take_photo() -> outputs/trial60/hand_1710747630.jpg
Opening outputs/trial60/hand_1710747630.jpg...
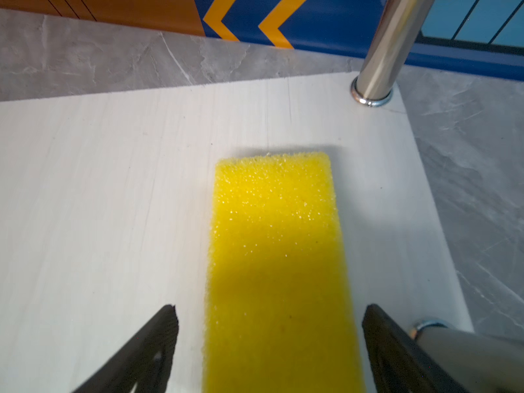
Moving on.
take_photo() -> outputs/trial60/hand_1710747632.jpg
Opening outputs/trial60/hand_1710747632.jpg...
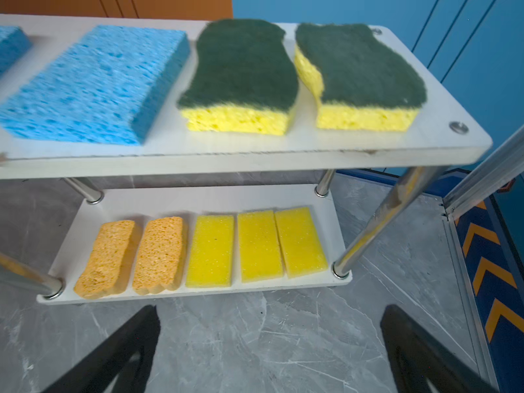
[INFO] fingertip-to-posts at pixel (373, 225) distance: 7.5 in
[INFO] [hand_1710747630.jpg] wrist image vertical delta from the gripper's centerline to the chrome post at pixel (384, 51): Up: 3.9 in
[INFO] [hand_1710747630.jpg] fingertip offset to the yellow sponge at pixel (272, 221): Right: 0.0 in; up: 0.9 in; forward: 1.3 in
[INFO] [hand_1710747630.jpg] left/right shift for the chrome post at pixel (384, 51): Right: 2.8 in
